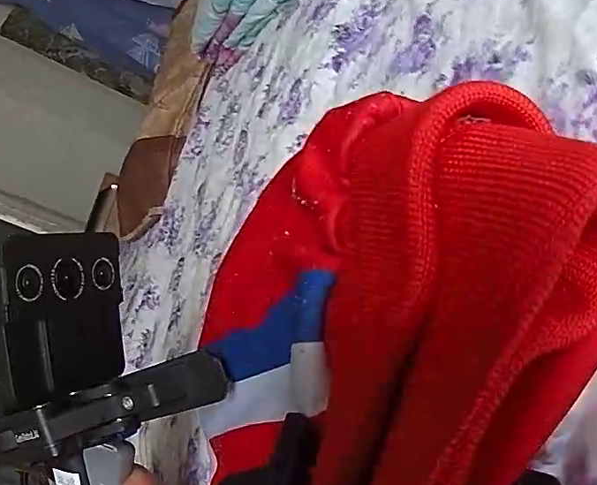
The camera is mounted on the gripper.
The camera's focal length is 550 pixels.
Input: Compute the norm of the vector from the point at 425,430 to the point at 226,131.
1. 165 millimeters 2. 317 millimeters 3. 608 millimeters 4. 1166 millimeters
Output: 3.
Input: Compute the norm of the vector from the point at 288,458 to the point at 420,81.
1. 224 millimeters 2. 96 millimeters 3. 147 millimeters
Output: 1.
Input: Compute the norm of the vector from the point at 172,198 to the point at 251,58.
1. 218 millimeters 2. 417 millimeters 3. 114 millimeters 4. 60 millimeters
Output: 1.
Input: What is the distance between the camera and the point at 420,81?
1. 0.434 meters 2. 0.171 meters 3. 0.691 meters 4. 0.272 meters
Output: 4.
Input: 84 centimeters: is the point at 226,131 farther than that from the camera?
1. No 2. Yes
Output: 1.
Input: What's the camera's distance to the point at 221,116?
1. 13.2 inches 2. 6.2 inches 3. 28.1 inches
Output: 3.
